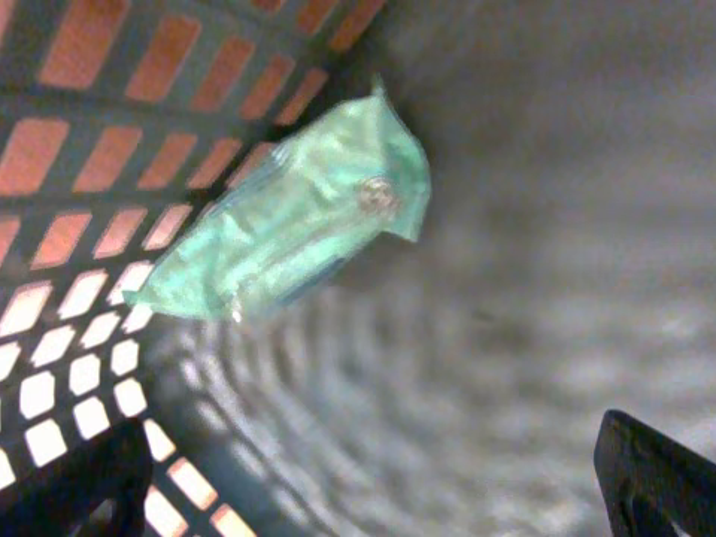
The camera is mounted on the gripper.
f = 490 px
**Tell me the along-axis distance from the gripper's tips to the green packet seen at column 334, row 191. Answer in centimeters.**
9.6 centimeters.

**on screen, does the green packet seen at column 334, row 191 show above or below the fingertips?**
Above.

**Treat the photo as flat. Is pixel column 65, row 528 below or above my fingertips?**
Below.

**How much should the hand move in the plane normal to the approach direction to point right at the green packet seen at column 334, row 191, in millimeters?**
Left: 14 millimeters, up: 21 millimeters.

